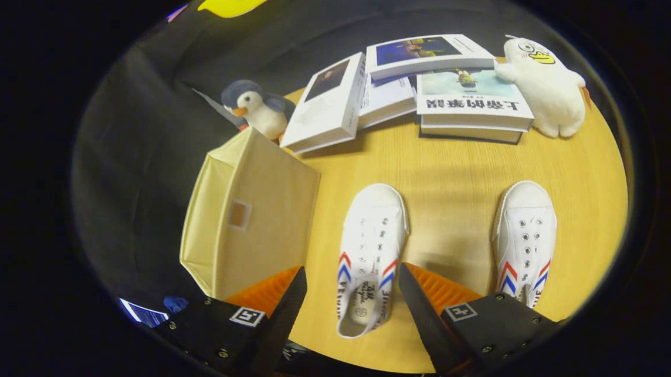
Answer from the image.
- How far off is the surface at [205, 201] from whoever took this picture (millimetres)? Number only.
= 337
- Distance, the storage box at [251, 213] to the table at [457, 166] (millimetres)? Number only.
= 293
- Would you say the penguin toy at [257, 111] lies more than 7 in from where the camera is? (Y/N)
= Y
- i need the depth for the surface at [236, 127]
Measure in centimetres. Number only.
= 105.0
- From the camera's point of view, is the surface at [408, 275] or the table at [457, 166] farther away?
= table at [457, 166]
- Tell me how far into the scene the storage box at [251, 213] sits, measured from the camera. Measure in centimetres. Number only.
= 22.6
